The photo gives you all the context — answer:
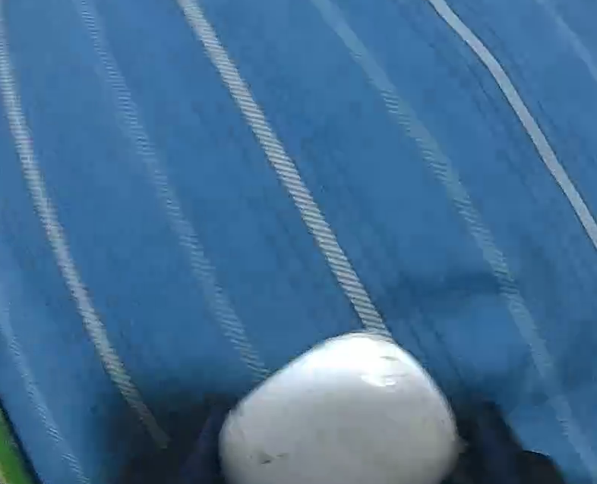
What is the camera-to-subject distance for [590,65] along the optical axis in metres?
0.115

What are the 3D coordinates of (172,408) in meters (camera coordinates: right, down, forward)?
(-0.033, 0.042, 0.112)

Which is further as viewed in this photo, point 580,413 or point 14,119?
point 14,119

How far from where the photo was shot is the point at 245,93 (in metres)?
0.122

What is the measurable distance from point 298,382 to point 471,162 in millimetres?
70

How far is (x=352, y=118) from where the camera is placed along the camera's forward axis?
4.69 inches

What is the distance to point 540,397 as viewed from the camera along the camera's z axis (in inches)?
4.08

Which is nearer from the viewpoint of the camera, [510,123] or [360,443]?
[360,443]

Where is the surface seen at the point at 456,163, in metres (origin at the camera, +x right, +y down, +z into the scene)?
(0.040, -0.021, 0.115)

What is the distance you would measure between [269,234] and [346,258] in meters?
0.020

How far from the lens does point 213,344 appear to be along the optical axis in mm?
114

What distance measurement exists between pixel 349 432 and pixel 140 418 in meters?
0.057

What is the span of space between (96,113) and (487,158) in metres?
0.111

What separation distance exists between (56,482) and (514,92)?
0.567 ft

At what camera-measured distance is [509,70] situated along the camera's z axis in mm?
117

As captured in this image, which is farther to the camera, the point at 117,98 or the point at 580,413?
the point at 117,98

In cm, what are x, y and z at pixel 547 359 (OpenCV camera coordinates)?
(6.3, 2.9, 10.5)

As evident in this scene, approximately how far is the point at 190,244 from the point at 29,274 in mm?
53

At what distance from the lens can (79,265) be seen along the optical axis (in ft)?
0.396

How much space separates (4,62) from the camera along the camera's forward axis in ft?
0.444

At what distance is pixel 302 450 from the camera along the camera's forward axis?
0.300 feet
